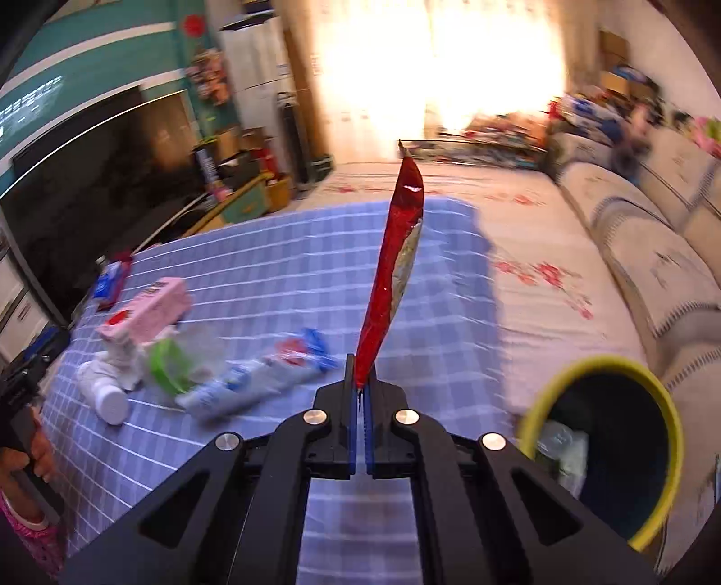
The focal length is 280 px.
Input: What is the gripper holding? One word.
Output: Wrapper
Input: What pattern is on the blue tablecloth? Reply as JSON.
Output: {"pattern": "checkered"}
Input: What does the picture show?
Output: A black gripper works over a cloth-covered table with assorted items in a living room with a sofa, a large TV and a bright curtained window.
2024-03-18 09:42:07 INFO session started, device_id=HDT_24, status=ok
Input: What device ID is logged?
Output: The logged device ID is HDT_24.
Input: How far off is the red wrapper at (394, 266) from whoever took this picture, in centimetres?
Output: About 10 centimetres
Input: Which object lies further away from the lens, pixel (299, 222) or pixel (290, 163)?
Output: Pixel (290, 163)
Input: Estimate depth: pixel (422, 136). I need it in centimetres.
Output: About 222 centimetres
